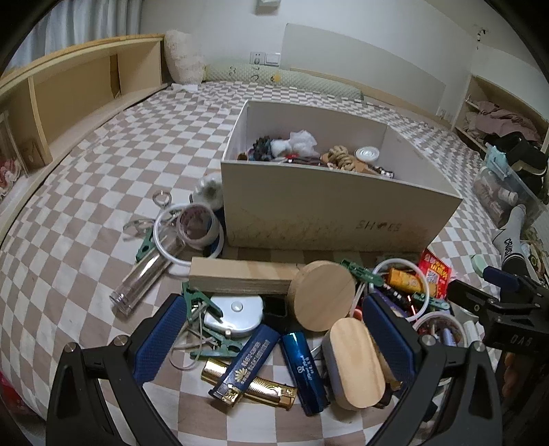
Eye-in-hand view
Query: When you look at this photo, can you tell me which of the two, the spot at x=343, y=224 or the spot at x=225, y=371, is positioned farther away from the camera that took it? Return JSON.
Result: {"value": "spot at x=343, y=224"}
Query: The spot at x=343, y=224 from the spot at x=237, y=333, distance in millimeters? Return JSON.
Result: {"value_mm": 157}
Query: Tell which is farther away: the spot at x=237, y=333 or the spot at x=228, y=382. Return JSON.
Result: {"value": "spot at x=237, y=333"}
Query: Is the spot at x=360, y=160 in excess of 510mm from the lens? Return JSON.
Result: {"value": false}
